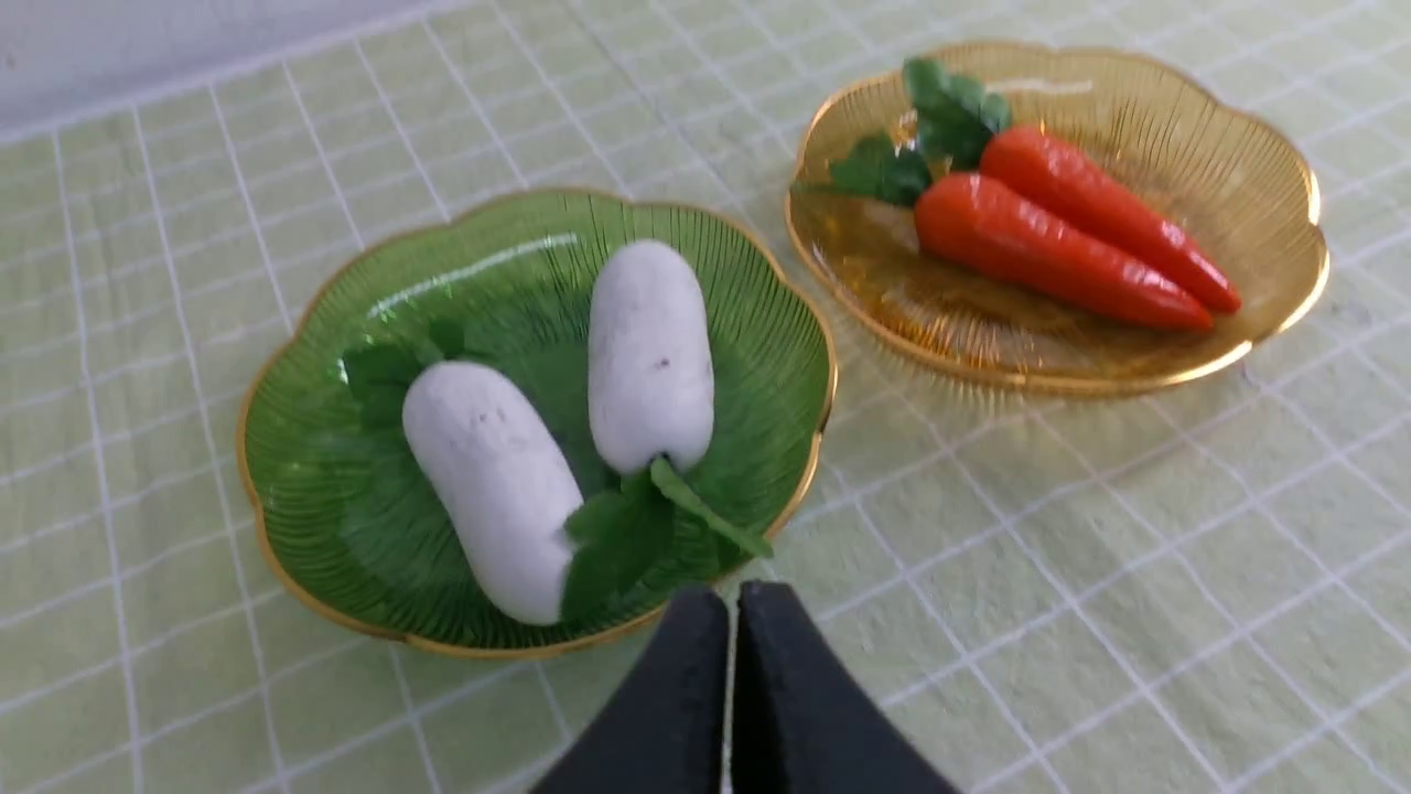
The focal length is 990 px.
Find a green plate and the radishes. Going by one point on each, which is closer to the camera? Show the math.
Green plate: at (287, 363), depth ≈ 43.9 cm
Radishes: at (497, 484), depth ≈ 36.8 cm
Depths: 36.8 < 43.9
Closer to the camera: radishes
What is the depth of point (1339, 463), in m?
0.418
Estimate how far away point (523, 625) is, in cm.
37.7
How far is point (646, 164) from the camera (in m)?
0.580
